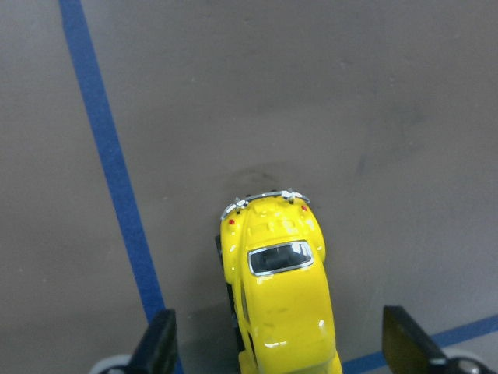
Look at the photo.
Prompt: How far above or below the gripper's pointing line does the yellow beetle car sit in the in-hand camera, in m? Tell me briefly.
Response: Roughly 0.036 meters up.

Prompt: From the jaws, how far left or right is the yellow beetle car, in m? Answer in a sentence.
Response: My estimate is 0.004 meters left.

